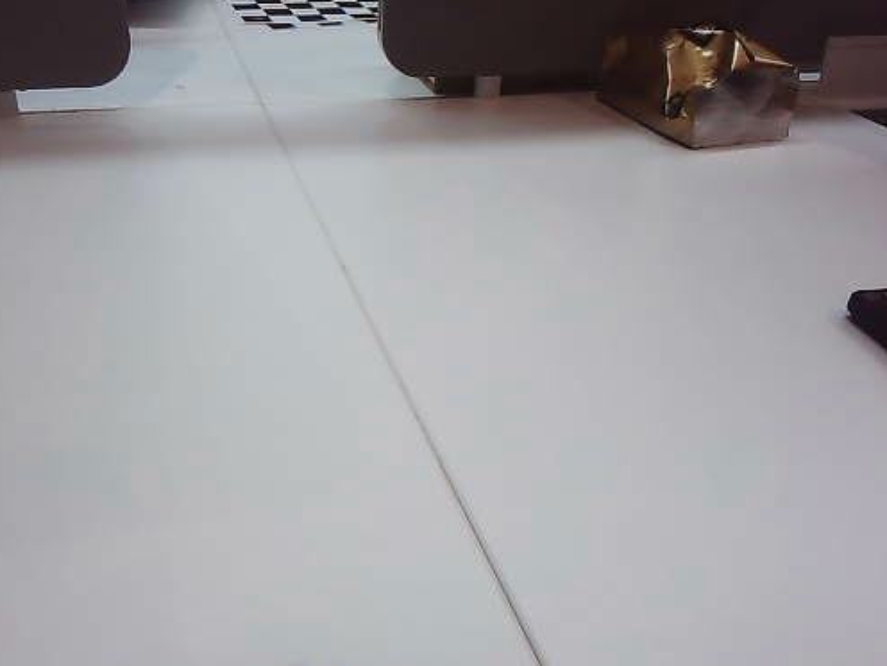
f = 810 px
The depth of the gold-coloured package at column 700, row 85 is 65cm.
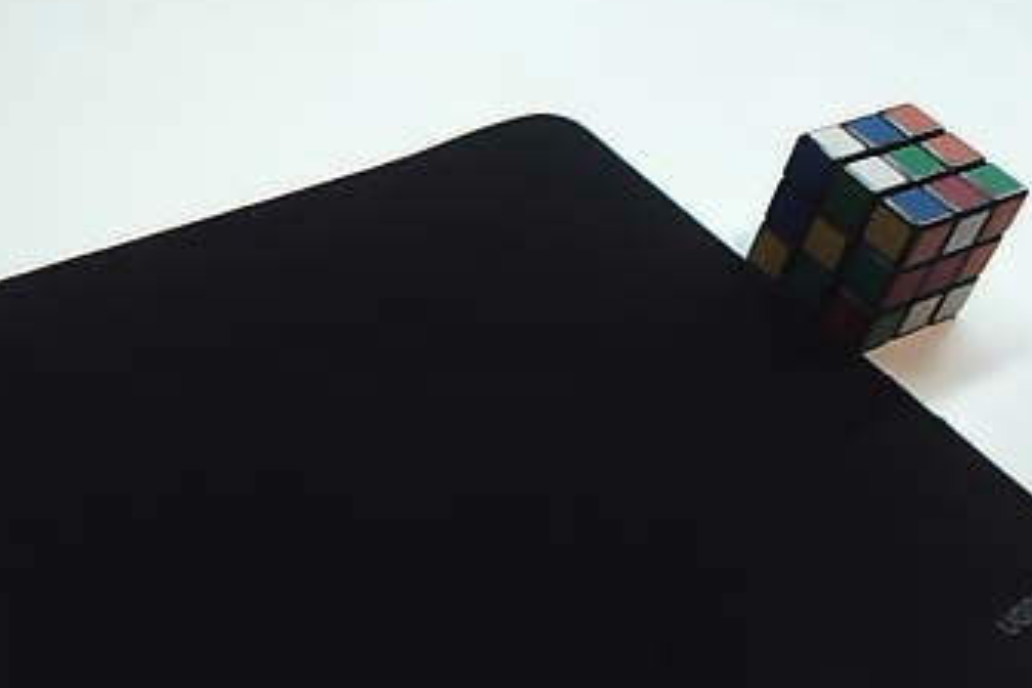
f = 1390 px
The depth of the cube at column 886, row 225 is 47cm.
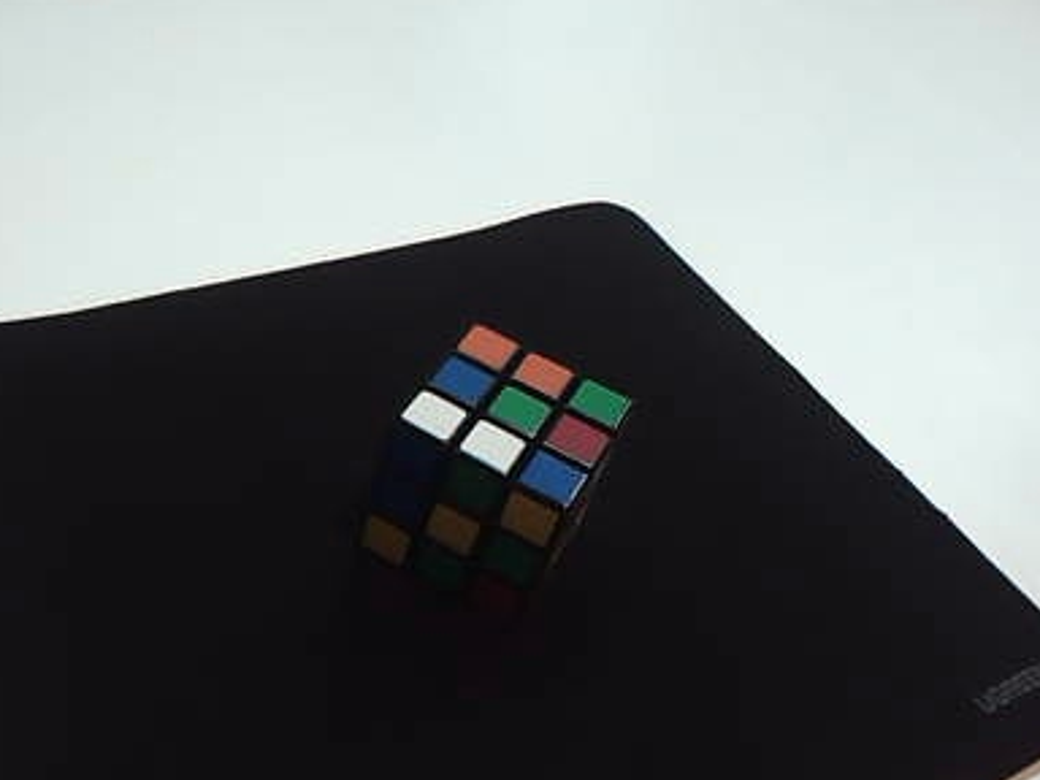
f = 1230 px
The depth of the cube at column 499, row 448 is 35cm.
